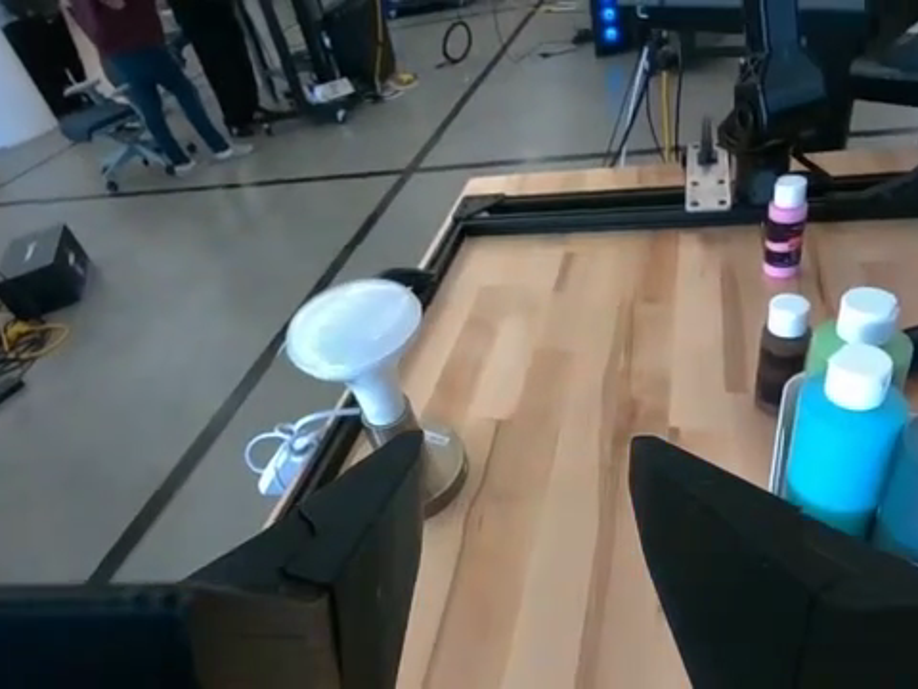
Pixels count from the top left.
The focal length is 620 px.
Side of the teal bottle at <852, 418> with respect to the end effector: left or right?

right

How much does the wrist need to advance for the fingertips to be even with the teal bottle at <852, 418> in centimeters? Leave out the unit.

17.9

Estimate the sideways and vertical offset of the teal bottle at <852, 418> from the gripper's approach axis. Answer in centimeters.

17.7 right, 8.0 down

